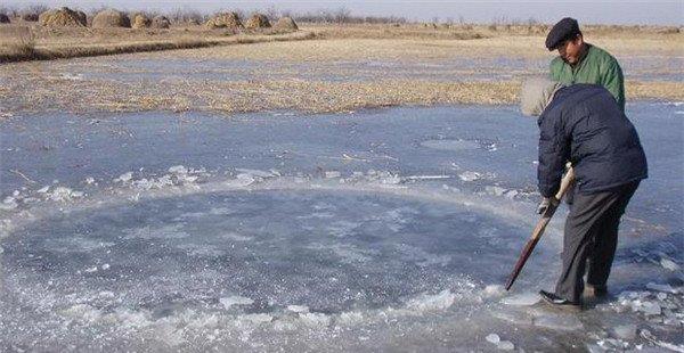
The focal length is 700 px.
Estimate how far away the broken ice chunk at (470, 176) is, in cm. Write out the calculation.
Edge pixels: (458, 177), (482, 175)
True span ≈ 30.7 cm
Apparent span = √((482 - 458)² + (177 - 175)²) = 24 px
Distance = focal length × true span / apparent span = 700 × 30.7 / 24 = 895.4 cm
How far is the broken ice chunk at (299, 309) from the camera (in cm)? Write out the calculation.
Edge pixels: (286, 308), (309, 309)
True span ≈ 15.8 cm
Apparent span = √((309 - 286)² + (309 - 308)²) = 23 px
Distance = focal length × true span / apparent span = 700 × 15.8 / 23 = 480.9 cm
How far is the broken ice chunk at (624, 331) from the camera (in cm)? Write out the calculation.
Edge pixels: (612, 330), (637, 330)
True span ≈ 16.8 cm
Apparent span = 637 - 612 = 25 px
Distance = focal length × true span / apparent span = 700 × 16.8 / 25 = 470.4 cm
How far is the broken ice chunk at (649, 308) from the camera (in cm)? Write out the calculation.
Edge pixels: (640, 309), (661, 309)
True span ≈ 15.9 cm
Apparent span = 661 - 640 = 21 px
Distance = focal length × true span / apparent span = 700 × 15.9 / 21 = 530.0 cm
